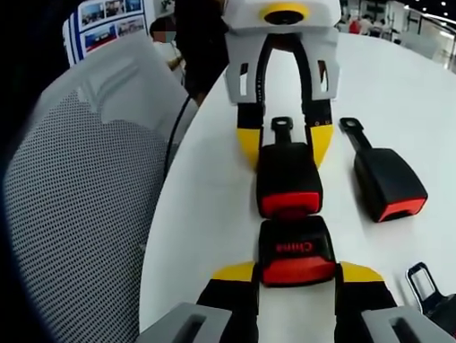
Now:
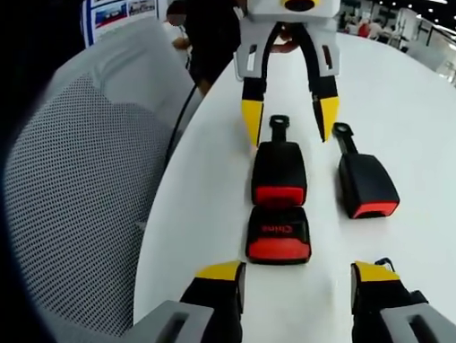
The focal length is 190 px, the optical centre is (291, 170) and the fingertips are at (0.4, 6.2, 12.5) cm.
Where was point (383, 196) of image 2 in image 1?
[410, 193]
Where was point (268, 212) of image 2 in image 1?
[280, 225]
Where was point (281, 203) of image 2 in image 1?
[294, 212]
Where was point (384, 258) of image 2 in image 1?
[418, 263]
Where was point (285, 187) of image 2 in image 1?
[296, 192]
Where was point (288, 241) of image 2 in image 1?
[309, 261]
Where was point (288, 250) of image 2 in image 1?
[310, 270]
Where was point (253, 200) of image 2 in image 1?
[260, 212]
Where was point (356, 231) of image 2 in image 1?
[383, 235]
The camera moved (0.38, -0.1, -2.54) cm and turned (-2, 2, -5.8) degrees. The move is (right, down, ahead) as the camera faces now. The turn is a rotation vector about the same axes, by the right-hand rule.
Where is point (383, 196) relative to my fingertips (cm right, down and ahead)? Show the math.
Same point in image 1: (410, 193)
Lens distortion: too large to triangulate
Depth ≈ 16.2 cm
Right of the camera ≈ 8.7 cm
Down from the camera ≈ 2.4 cm
Offset = (right, down, depth) − fingertips = (8.7, 2.4, 16.2) − (0.4, 6.2, 12.5) = (8.3, -3.8, 3.7) cm
Between the fingers? no
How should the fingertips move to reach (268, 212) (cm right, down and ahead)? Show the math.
Same point in image 1: (280, 225)
Lens distortion: small
Corrected for the turn = (280, 225) rotated by (2, -2, 5.8) degrees = (268, 216)
Shift in y = 216 − 212 = 4 px, too small to triangulate
Depth ≈ 14.9 cm
Right of the camera = (x − centre x) × depth ÷ focal length = (268 − 291) × 14.9 ÷ 190 = -1.8 cm
Down from the camera = (y − centre y) × depth ÷ focal length = (212 − 170) × 14.9 ÷ 190 = 3.3 cm
Offset = (right, down, depth) − fingertips = (-1.8, 3.3, 14.9) − (0.4, 6.2, 12.5) = (-2.2, -2.9, 2.4) cm
Between the fingers? no
